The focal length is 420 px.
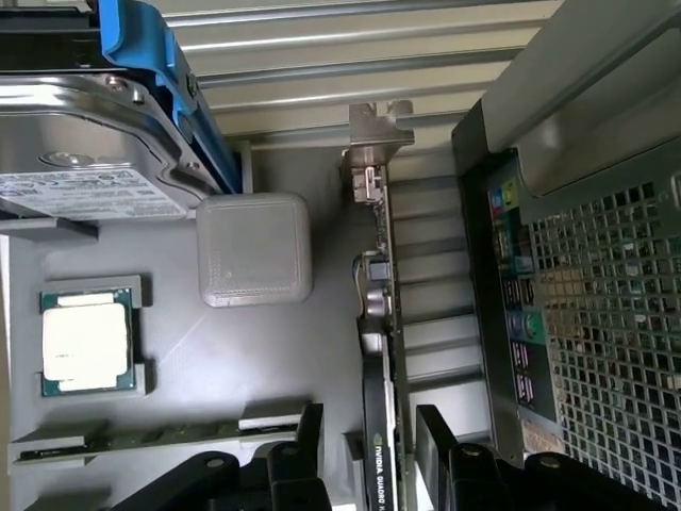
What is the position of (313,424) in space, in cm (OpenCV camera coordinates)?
(-0.7, 4.6, 11.6)

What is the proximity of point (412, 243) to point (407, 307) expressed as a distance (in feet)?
0.129

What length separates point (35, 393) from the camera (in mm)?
215

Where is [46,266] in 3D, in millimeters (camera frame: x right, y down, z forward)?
(-163, 3, 230)

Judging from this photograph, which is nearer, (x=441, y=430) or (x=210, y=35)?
(x=441, y=430)

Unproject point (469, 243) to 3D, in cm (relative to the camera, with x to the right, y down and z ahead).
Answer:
(7.8, -1.0, 24.9)

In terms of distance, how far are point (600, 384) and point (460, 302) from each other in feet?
0.322

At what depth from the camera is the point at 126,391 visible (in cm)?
21.7

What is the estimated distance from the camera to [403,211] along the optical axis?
258 millimetres

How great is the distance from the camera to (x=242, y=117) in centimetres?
25.5

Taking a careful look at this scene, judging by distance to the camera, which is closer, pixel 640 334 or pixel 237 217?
pixel 237 217

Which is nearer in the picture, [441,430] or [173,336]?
[441,430]

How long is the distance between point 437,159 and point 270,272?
0.188m

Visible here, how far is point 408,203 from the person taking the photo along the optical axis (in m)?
0.259

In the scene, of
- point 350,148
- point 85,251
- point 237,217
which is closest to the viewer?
point 237,217

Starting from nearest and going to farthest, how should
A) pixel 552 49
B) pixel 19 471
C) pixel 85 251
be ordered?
pixel 552 49
pixel 19 471
pixel 85 251

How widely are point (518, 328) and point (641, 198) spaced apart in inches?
4.25

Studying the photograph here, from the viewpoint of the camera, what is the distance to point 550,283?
7.63 inches

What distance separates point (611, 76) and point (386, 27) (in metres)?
0.172

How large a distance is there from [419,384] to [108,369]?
0.173 meters

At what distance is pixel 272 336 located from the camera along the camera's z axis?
239 millimetres

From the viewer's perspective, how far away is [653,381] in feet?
0.458

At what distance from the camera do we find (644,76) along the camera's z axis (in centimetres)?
12.4
